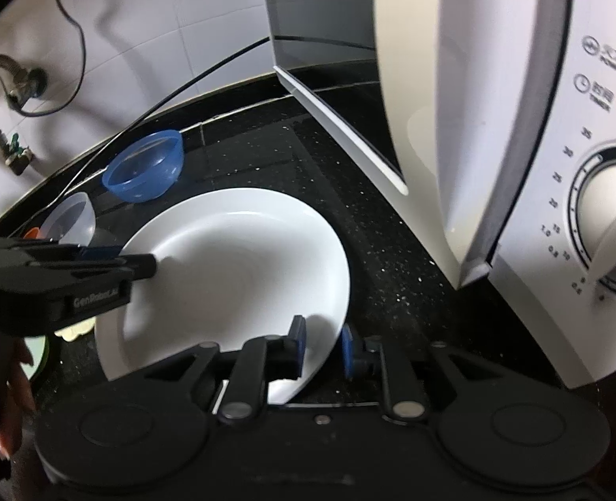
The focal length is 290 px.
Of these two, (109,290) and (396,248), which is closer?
(109,290)

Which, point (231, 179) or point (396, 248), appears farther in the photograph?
point (231, 179)

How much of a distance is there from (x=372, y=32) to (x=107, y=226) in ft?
1.033

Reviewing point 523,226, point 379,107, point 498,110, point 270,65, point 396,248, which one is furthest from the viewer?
point 270,65

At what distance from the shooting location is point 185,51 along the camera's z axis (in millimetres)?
327

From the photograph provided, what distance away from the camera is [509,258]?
117 mm

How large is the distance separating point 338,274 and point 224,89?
35.6 centimetres

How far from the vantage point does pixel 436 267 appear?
191 millimetres

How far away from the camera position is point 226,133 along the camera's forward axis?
36.1cm

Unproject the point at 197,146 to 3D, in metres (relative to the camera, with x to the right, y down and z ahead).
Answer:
(-0.148, -0.137, 0.353)

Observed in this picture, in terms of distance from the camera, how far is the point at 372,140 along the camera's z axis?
0.181 meters

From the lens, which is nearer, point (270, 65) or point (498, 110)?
point (498, 110)

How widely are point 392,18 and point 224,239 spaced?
0.200 metres

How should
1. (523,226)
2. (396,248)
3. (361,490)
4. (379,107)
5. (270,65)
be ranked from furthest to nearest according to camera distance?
(270,65)
(396,248)
(379,107)
(523,226)
(361,490)

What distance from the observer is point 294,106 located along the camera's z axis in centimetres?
38.8

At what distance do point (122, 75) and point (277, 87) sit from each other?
0.804ft

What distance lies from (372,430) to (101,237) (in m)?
0.328

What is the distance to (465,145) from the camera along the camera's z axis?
83 mm

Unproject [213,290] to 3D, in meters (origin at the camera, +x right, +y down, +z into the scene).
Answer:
(-0.069, 0.029, 0.204)

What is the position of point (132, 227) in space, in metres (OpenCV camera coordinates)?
(-0.184, -0.024, 0.267)

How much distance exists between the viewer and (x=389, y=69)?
8.4cm

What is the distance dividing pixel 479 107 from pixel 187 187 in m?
0.288

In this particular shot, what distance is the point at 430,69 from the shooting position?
0.066m
